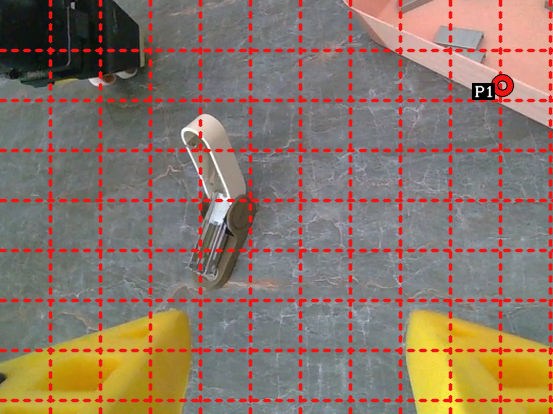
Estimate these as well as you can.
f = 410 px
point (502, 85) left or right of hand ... right
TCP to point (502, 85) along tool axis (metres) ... 0.131
